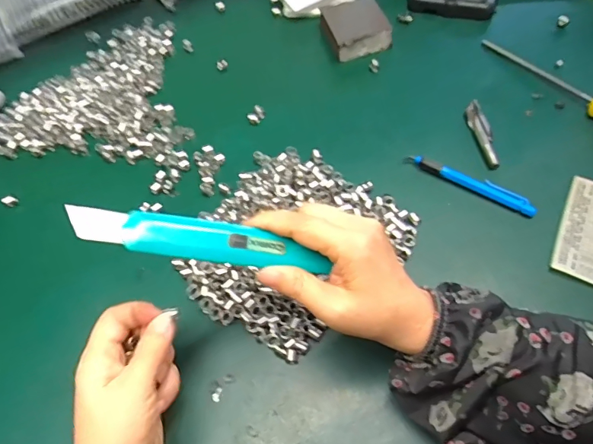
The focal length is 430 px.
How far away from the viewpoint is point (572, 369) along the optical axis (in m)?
0.263

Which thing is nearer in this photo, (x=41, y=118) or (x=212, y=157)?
(x=212, y=157)

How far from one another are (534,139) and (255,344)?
0.366 meters

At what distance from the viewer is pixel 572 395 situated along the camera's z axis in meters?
0.261

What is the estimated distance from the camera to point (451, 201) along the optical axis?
405 millimetres

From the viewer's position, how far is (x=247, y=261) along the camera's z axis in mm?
269

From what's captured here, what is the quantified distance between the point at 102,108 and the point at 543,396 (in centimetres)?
49.9

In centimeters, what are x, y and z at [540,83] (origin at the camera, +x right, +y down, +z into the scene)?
(26.5, -15.1, 47.0)

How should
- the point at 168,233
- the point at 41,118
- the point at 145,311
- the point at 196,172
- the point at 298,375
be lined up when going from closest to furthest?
1. the point at 168,233
2. the point at 145,311
3. the point at 298,375
4. the point at 196,172
5. the point at 41,118

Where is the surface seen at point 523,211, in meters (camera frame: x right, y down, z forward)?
(0.205, -0.009, 0.391)

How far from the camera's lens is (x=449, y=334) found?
0.871ft

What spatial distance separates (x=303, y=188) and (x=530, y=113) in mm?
252

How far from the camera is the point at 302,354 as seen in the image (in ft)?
1.119

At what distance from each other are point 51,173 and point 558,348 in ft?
1.601

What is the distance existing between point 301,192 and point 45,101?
0.341 metres

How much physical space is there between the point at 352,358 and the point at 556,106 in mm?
353

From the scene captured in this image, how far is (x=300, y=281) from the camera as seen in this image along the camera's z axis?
0.264m

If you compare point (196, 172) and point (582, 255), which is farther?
point (196, 172)

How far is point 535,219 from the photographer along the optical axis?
0.388 m

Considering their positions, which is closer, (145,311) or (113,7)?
(145,311)

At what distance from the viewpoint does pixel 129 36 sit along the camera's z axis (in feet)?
1.884

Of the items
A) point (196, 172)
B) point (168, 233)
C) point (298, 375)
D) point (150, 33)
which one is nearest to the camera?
point (168, 233)

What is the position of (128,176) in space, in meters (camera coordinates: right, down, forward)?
(-0.176, -0.047, 0.455)
